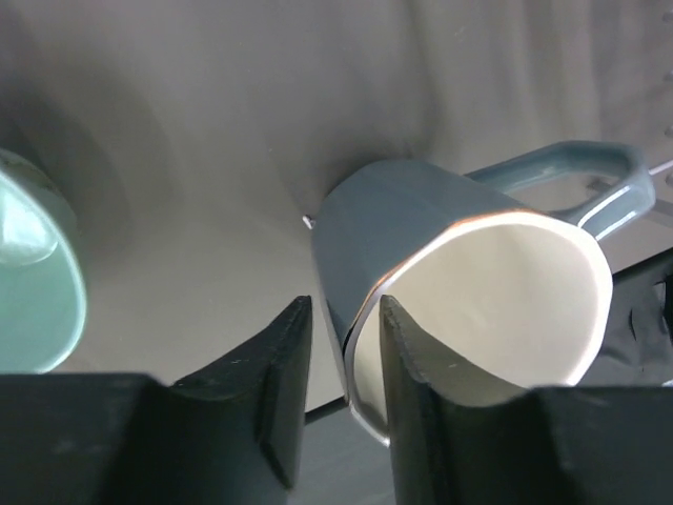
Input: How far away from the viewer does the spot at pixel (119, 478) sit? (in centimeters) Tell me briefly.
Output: The spot at pixel (119, 478) is at a depth of 3.1 cm.
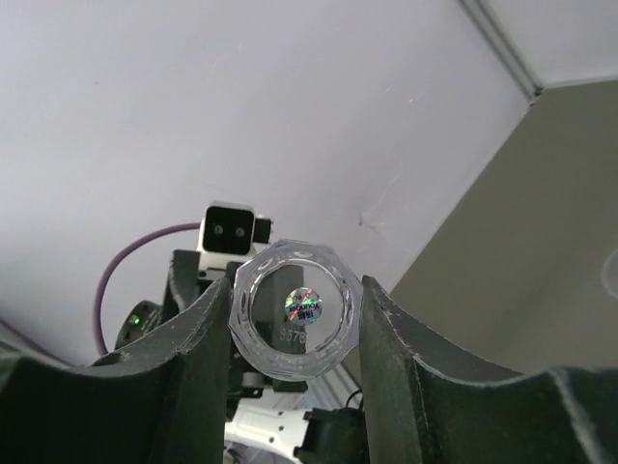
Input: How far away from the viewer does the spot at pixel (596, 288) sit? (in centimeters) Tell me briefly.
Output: The spot at pixel (596, 288) is at a depth of 47.7 cm.
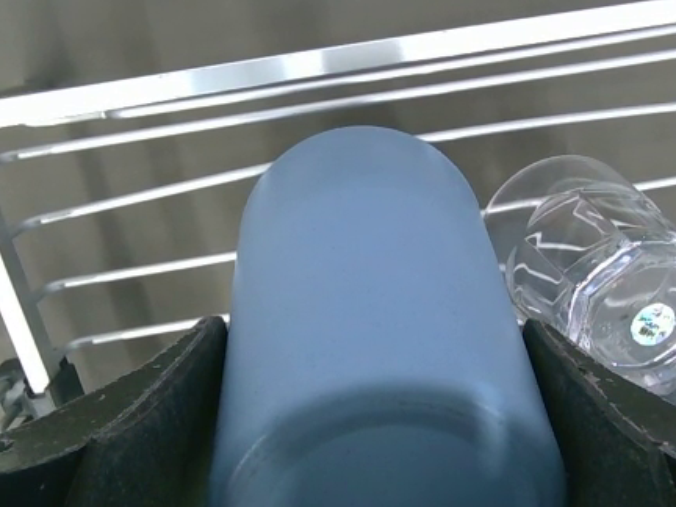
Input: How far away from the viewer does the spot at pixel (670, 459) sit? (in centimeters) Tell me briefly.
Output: The spot at pixel (670, 459) is at a depth of 7.1 cm.
